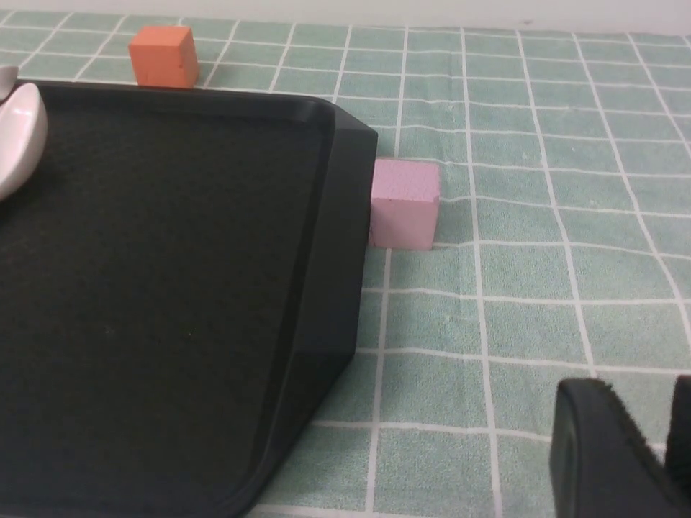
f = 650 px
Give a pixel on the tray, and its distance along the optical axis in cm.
x=154, y=252, 35.5 centimeters

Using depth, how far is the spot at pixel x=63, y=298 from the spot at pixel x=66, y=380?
roughly 5.4 centimeters

